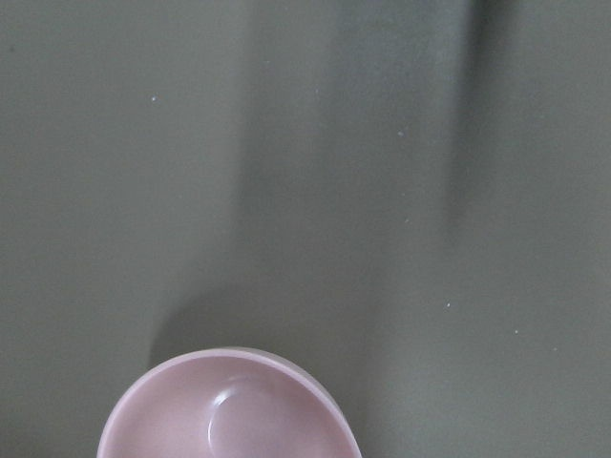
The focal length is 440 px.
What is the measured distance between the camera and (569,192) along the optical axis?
24.2 centimetres

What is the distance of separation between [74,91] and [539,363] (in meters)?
0.32

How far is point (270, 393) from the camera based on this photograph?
0.848 ft

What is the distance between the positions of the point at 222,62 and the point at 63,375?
22.1 cm

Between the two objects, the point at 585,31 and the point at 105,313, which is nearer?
the point at 585,31

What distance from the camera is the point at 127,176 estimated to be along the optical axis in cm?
27.3

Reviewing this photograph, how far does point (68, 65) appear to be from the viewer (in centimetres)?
27.7

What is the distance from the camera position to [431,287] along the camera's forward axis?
252 millimetres

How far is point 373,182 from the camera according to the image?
10.03 inches

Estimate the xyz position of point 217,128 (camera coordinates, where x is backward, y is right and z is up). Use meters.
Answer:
(-0.266, -0.054, 0.060)

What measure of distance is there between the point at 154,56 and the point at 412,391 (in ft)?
0.83

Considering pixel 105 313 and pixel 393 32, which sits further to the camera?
pixel 105 313

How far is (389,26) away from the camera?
0.25m

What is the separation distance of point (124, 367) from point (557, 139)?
0.29 metres

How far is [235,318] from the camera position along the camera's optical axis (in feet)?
0.88

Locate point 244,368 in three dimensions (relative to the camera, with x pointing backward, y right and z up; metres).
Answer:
(-0.252, -0.035, -0.081)

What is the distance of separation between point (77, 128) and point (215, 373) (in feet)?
0.57

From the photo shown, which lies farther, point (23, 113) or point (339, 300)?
point (23, 113)

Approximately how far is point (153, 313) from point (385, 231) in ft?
0.49

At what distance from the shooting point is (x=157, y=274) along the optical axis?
0.894 ft

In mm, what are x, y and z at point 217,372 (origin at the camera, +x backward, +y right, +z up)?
(-250, -51, -82)
